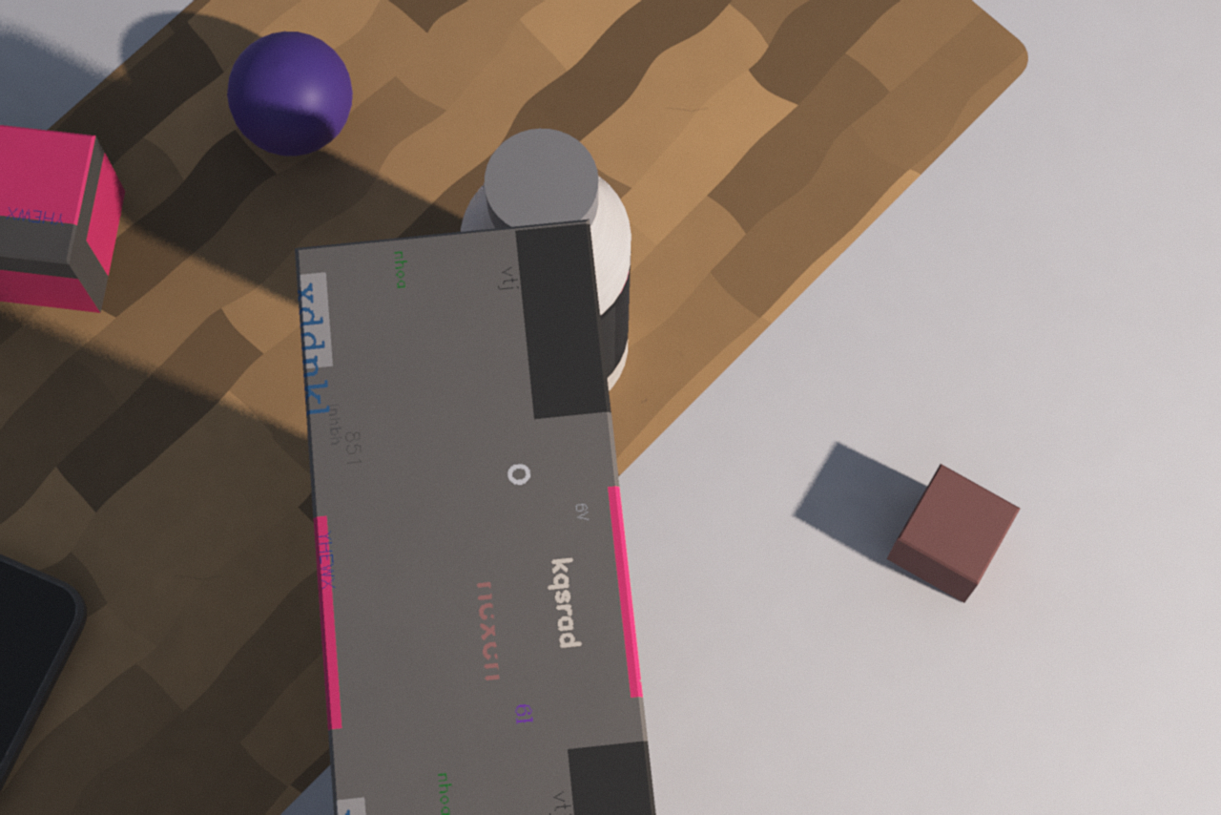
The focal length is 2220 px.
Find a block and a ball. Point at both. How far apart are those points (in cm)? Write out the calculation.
Block: pixel (953, 533), depth ≈ 66.3 cm
Ball: pixel (289, 94), depth ≈ 69.3 cm
Gap in the image plane ≈ 24.4 cm
Depth gap = 69.3 − 66.3 = 3.0 cm
Distance = √(gap in the image plane² + depth gap²) = √(24.4² + 3.0²) = 24.6 cm
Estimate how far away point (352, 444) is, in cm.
40.5
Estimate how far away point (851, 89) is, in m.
0.735
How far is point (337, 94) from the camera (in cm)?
70.2
